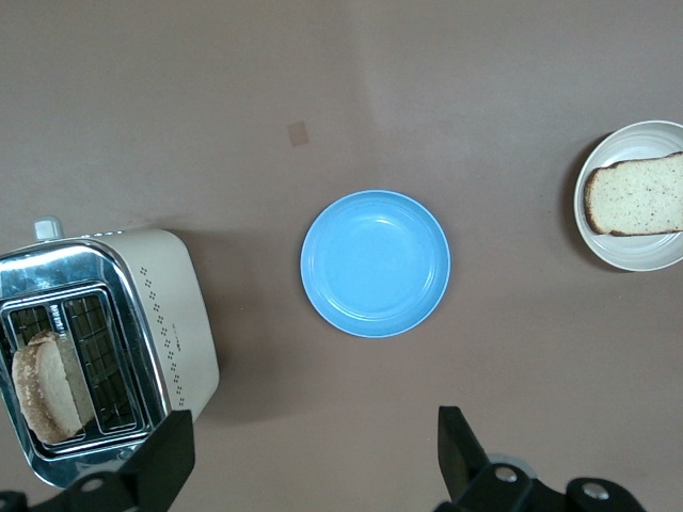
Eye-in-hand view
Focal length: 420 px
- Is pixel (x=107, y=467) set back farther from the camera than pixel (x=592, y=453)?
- No.
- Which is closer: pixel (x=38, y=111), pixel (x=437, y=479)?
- Pixel (x=38, y=111).
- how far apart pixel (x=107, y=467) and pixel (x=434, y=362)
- Roughly 41.6 cm.
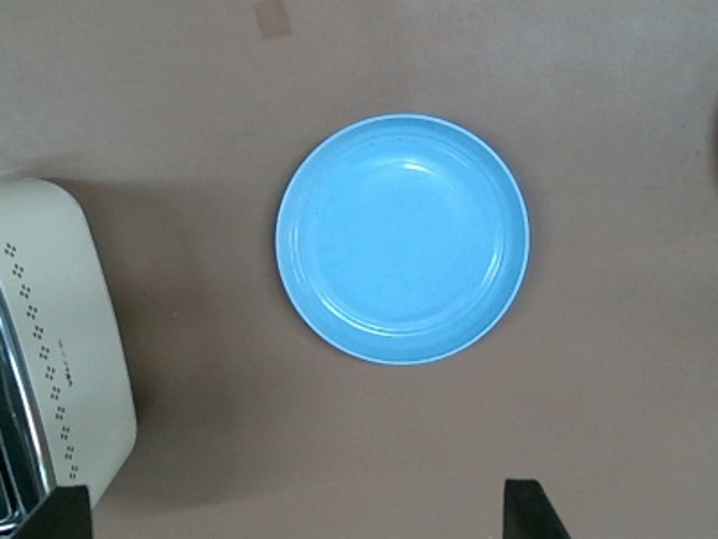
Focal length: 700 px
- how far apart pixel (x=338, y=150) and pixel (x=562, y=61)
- Roughly 19.3 cm.
